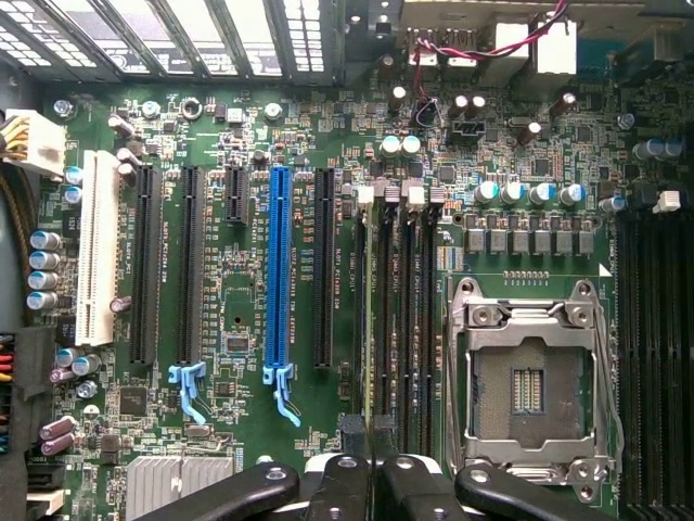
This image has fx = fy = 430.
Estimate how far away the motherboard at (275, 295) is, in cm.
20.0
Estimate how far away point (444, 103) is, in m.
0.205
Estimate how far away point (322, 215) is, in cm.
19.7
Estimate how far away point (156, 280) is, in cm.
19.7
